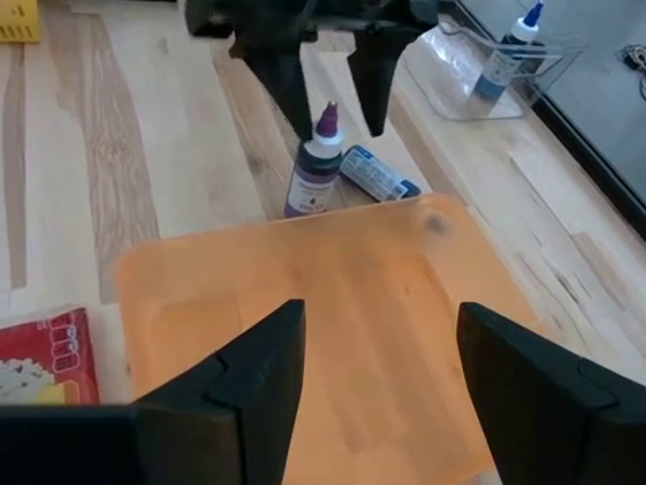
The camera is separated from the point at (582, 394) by 6.0 centimeters.
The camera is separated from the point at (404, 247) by 39.4 centimeters.
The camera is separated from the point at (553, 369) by 6.7 centimeters.
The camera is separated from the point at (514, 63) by 51.5 centimeters.
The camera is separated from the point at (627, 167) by 216.5 centimeters.
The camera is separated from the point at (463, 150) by 49.8 centimeters.
